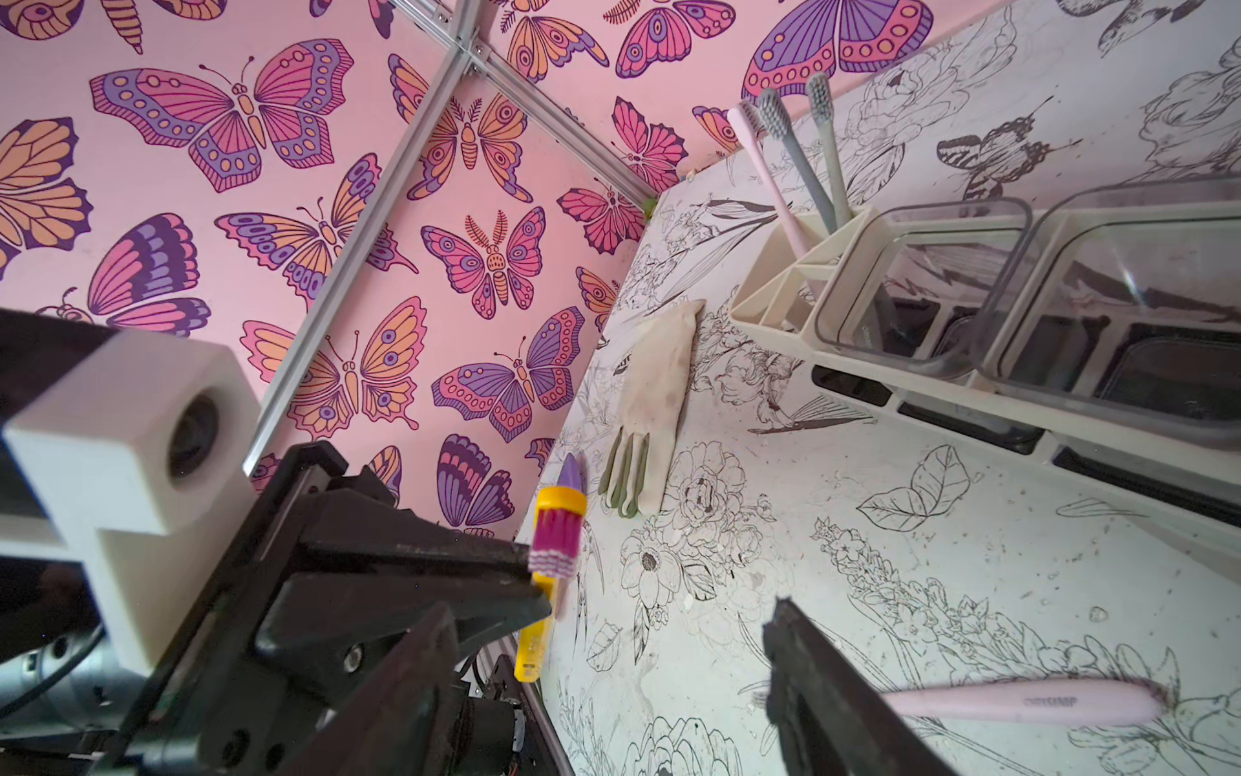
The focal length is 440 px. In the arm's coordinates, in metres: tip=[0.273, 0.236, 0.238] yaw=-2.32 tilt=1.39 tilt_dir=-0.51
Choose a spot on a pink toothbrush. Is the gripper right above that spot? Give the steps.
Pink toothbrush: at (1049, 701)
Where the gripper would land: (1028, 756)
Gap right in the image ≈ 0.018 m
Gap up in the image ≈ 0.016 m
Image right, in the arm's axes = (cos(yaw), sin(yaw)) = (cos(-2.32), sin(-2.32)) = (-0.681, -0.732)
Image up, in the arm's axes = (-sin(yaw), cos(yaw)) = (0.732, -0.681)
Move = gap right × image right + gap up × image up = 0.018 × (-0.681, -0.732) + 0.016 × (0.732, -0.681) = (-0.001, -0.024) m
Goal = tip + move = (0.273, 0.236) + (-0.001, -0.024) = (0.272, 0.212) m
Distance to move = √((-0.001)² + (-0.024)²) = 0.024 m
Lined up (within 0.02 m)? 0.024 ≥ 0.02, so no
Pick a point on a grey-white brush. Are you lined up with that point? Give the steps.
Grey-white brush: at (829, 114)
Where the gripper would land: (1028, 756)
Gap right in the image ≈ 0.099 m (measured in the arm's xy plane; from this camera angle, the point appears left of the landing spot)
Gap up in the image ≈ 0.212 m
Image right, in the arm's axes = (cos(yaw), sin(yaw)) = (cos(-2.32), sin(-2.32)) = (-0.681, -0.732)
Image up, in the arm's axes = (-sin(yaw), cos(yaw)) = (0.732, -0.681)
Move = gap right × image right + gap up × image up = 0.099 × (-0.681, -0.732) + 0.212 × (0.732, -0.681) = (0.088, -0.217) m
Goal = tip + move = (0.273, 0.236) + (0.088, -0.217) = (0.361, 0.019) m
Distance to move = √(0.088² + (-0.217)²) = 0.234 m
Lined up (within 0.02 m)? 0.234 ≥ 0.02, so no
